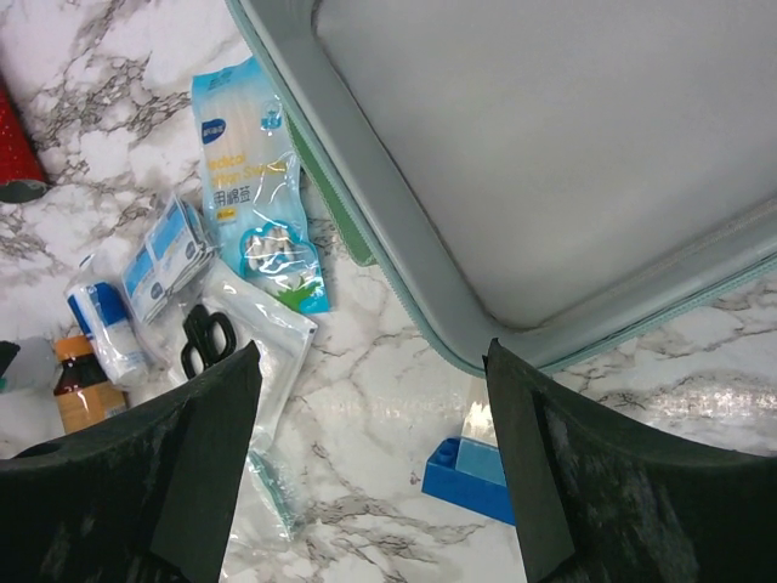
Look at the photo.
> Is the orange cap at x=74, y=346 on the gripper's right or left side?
left
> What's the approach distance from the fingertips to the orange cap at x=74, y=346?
about 126mm
